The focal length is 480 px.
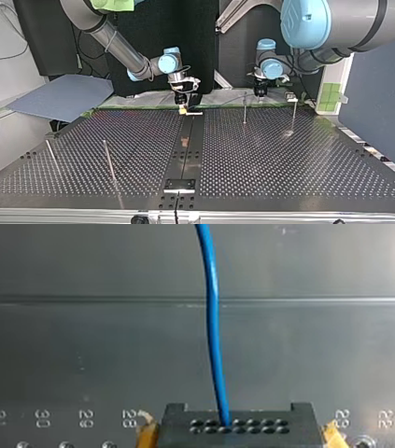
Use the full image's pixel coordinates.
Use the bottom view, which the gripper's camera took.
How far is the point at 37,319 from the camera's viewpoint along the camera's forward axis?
21.8 cm

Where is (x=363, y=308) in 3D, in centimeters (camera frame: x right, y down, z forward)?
(7.3, -1.2, 20.8)

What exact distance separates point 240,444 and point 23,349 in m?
0.134

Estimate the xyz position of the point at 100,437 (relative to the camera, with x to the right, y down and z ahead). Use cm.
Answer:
(-4.6, 4.8, 22.8)

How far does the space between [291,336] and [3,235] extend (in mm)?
129

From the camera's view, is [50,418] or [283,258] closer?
[283,258]

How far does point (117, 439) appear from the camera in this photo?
0.746 ft

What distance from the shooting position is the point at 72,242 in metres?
0.210

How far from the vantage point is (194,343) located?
21.6cm

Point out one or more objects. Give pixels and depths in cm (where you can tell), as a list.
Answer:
- smooth metal strip (50,354): 22.1 cm
- thin blue cable (212,296)

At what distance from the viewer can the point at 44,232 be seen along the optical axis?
0.210 m

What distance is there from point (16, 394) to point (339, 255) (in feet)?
0.514

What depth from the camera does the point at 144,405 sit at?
0.223 meters

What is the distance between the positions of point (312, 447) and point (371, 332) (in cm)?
10.5

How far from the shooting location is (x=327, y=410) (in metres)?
0.219

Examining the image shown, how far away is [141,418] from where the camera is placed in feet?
0.737
